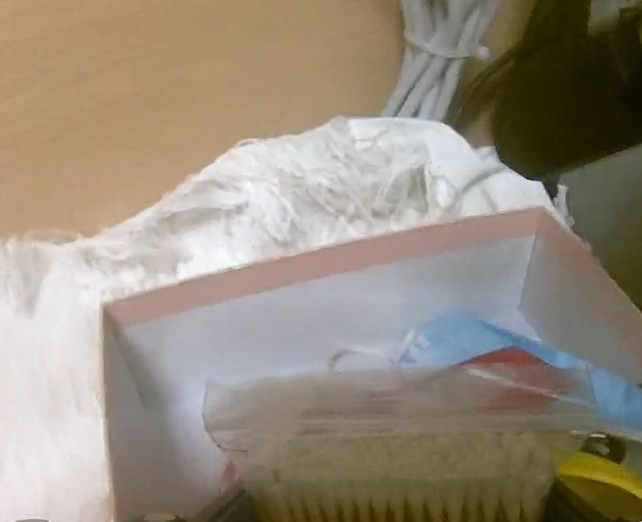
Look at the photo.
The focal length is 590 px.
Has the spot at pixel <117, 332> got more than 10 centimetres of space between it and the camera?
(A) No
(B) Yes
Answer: (B)
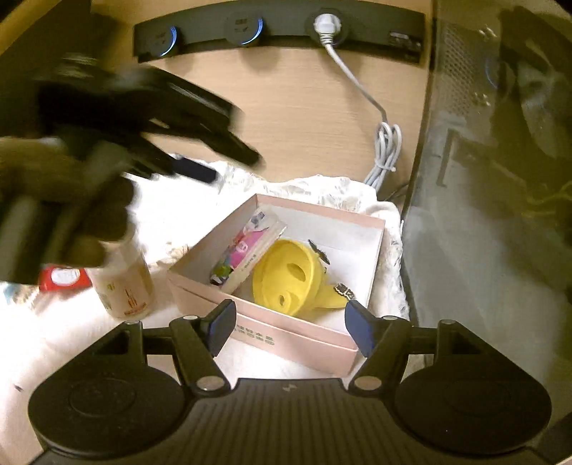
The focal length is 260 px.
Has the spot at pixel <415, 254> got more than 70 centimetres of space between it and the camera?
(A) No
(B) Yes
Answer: (A)
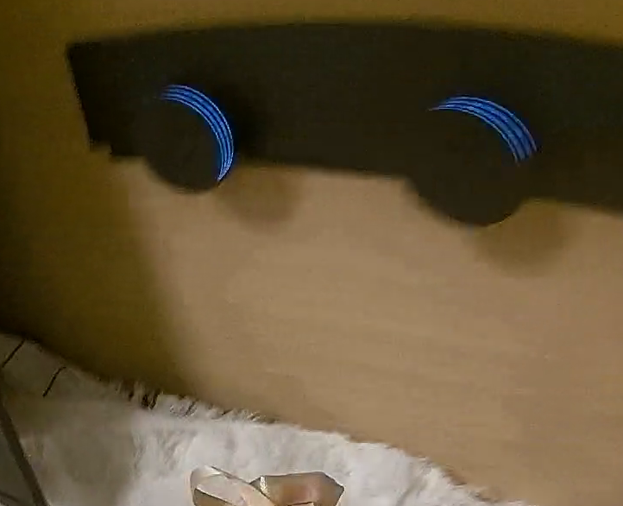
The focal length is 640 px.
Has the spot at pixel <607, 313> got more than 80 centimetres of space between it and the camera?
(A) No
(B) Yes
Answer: (A)
